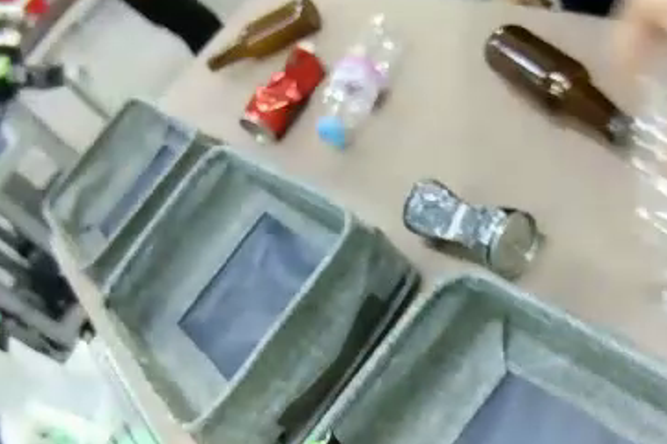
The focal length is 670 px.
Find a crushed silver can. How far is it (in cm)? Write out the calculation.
Pixel: (467, 223)
Edges: (408, 197), (534, 253)
Size in pixels = √((534 − 408)² + (253 − 197)²) = 138 px
Physical size ≈ 11.4 cm
Distance from the camera = focal length × physical size ÷ size in pixels = 670 × 11.4 ÷ 138 = 55.3 cm
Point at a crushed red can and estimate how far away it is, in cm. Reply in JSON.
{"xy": [280, 93], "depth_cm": 77.2}
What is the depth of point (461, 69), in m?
0.683
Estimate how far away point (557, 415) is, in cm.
42.7
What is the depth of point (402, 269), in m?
0.548
